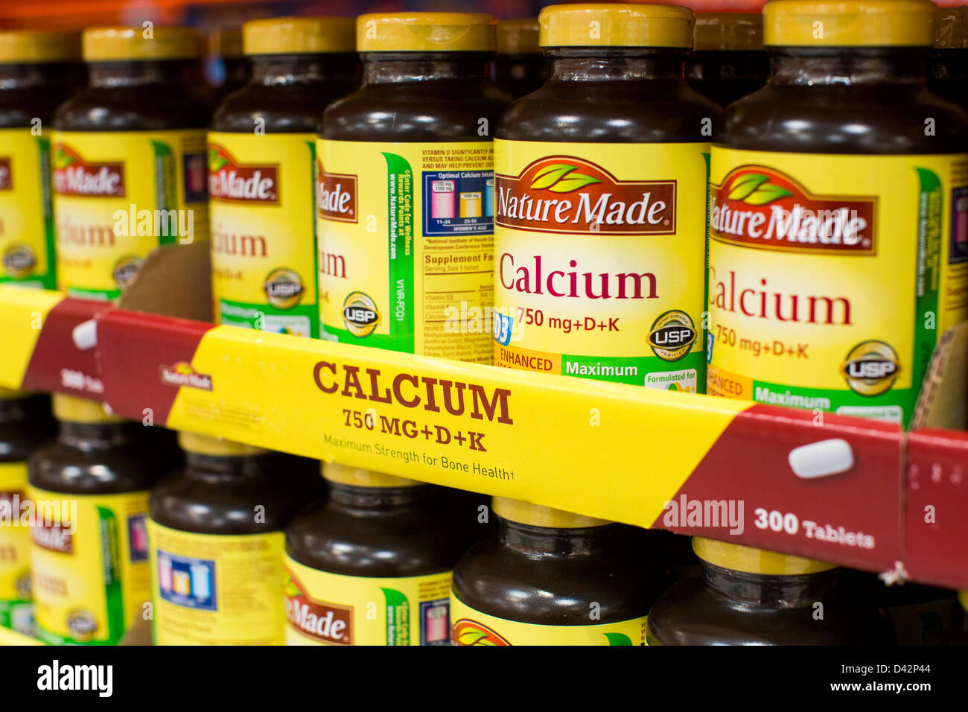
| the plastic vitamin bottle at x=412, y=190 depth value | 68.1 cm |
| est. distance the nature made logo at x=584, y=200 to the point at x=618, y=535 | 14.6 cm |
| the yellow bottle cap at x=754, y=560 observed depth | 62.7 cm |
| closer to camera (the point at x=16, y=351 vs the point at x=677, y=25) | the point at x=677, y=25 |
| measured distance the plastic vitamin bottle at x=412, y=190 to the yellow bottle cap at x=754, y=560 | 19.6 cm |
